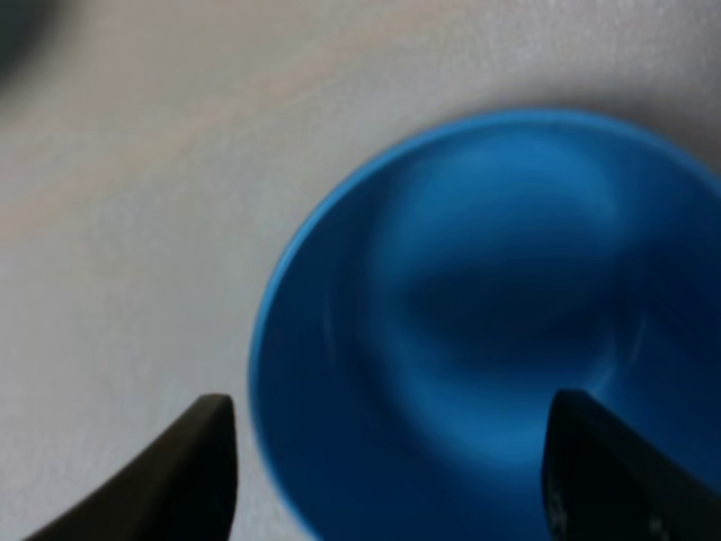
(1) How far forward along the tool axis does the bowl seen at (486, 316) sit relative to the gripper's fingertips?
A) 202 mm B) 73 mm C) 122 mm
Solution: B) 73 mm
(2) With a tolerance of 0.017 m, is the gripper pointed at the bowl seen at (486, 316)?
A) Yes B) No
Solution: B) No
